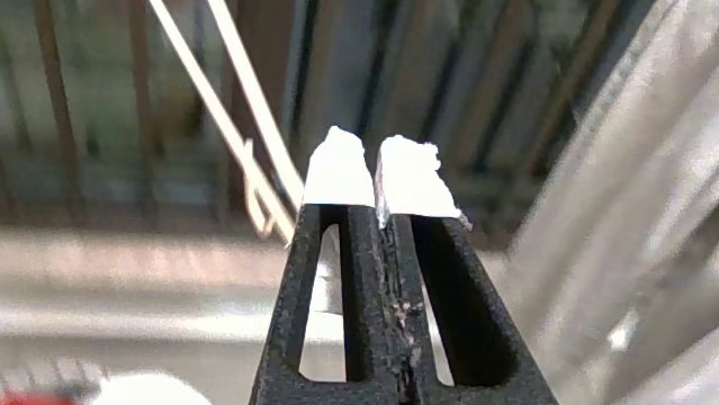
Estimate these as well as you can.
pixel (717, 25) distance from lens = 52.4 cm
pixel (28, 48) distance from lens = 106.6 cm
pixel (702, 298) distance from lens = 50.0 cm
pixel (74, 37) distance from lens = 105.8 cm
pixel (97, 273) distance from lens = 135.3 cm
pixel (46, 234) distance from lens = 137.6 cm
